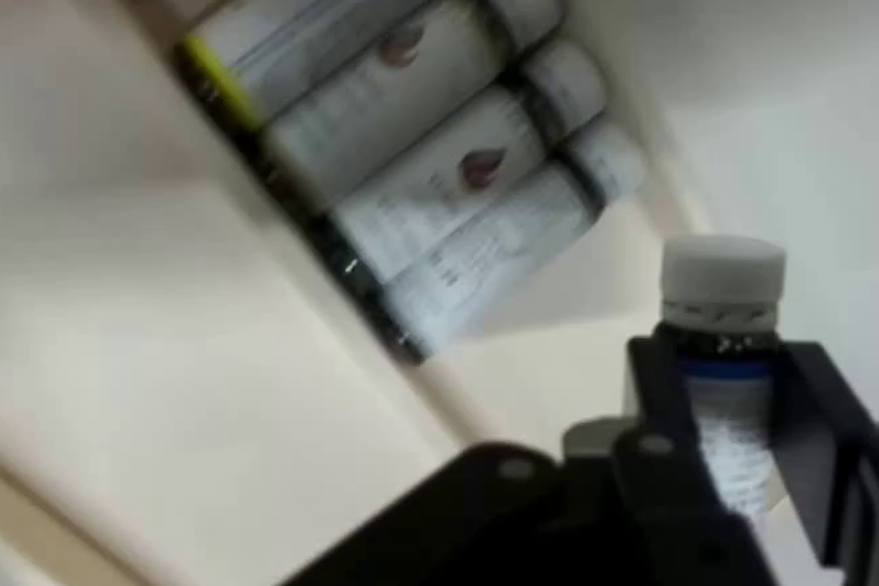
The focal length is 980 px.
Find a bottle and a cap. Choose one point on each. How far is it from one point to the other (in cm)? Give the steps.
Bottle: at (731, 419), depth ≈ 16.8 cm
Cap: at (724, 272), depth ≈ 17.4 cm
Offset in the image plane ≈ 2.5 cm
Depth offset = 17.4 - 16.8 = 0.6 cm
Straight-line distance = sqrt(offset in the image plane^2 + depth offset^2) = sqrt(2.5^2 + 0.6^2) = 2.6 cm
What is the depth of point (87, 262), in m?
0.22
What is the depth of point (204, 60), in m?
0.20
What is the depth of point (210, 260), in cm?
23.6
